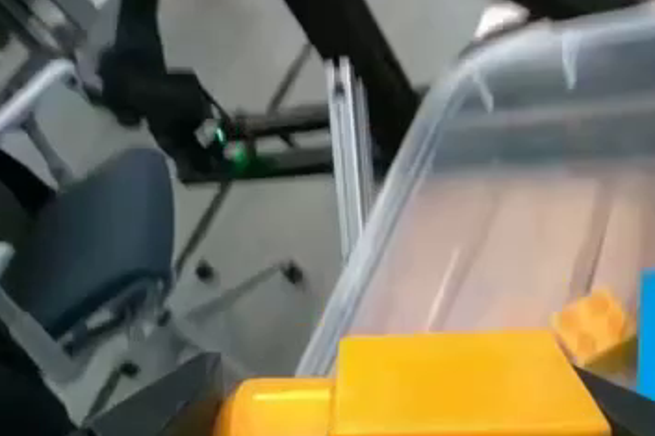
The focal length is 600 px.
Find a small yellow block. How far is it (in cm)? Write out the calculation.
Pixel: (594, 323)
Endpoints: (574, 300), (626, 370)
Size in pixels = √((626 − 574)² + (370 − 300)²) = 87 px
True size ≈ 4.1 cm
Depth = focal length × true size ÷ size in pixels = 600 × 4.1 ÷ 87 = 28.3 cm
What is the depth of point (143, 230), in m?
1.270
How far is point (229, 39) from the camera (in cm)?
292.2
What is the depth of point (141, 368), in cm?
184.9
